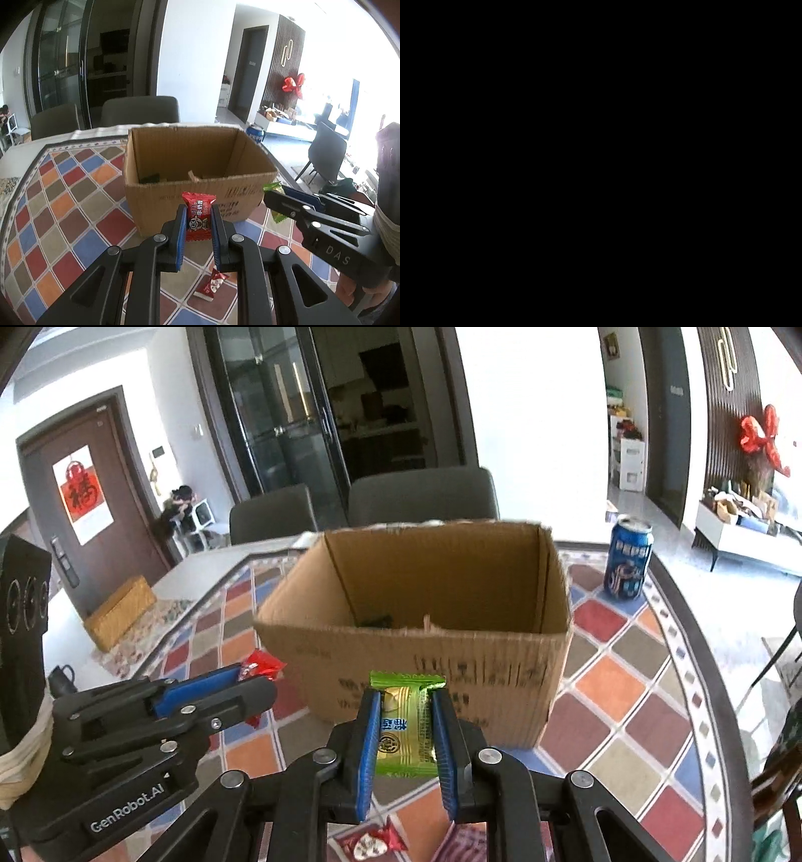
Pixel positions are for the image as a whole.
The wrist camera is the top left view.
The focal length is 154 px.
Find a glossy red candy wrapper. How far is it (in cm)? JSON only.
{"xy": [199, 216], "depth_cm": 11.6}
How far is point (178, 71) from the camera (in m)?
1.127
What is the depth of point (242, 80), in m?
2.971
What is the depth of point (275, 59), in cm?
176.7
